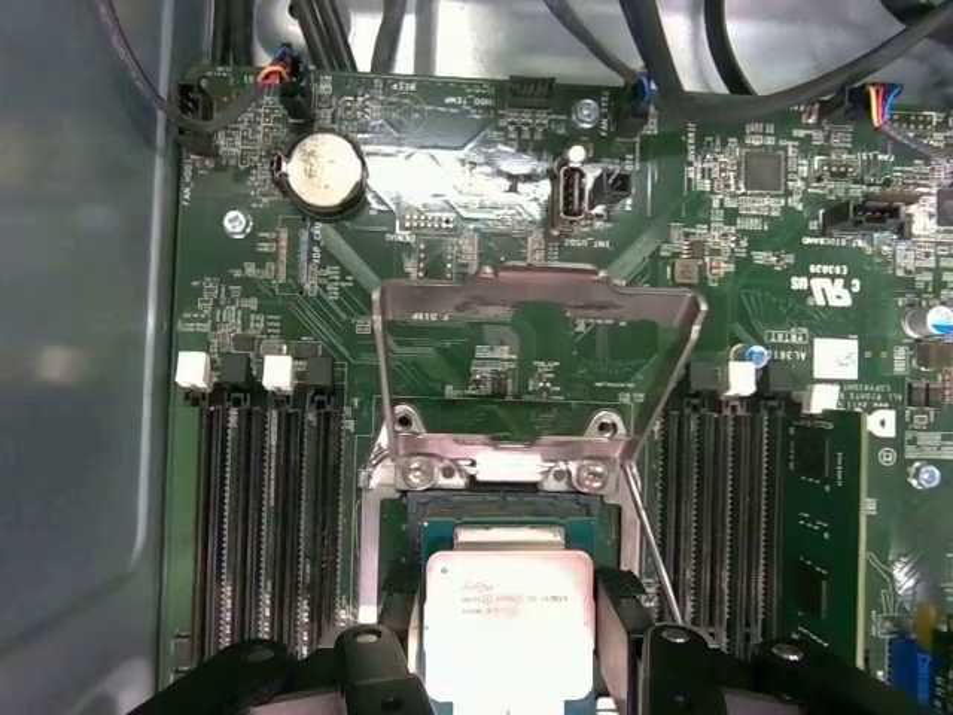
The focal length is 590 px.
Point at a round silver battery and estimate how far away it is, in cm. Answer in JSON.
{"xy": [323, 170], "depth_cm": 15.5}
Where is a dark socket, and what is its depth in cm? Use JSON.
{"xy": [492, 511], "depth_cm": 15.6}
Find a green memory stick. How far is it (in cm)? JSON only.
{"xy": [822, 538], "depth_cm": 14.4}
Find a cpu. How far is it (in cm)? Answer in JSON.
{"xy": [510, 627], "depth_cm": 14.9}
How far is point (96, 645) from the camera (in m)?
0.13
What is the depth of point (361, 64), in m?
0.18
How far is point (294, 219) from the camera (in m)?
0.16
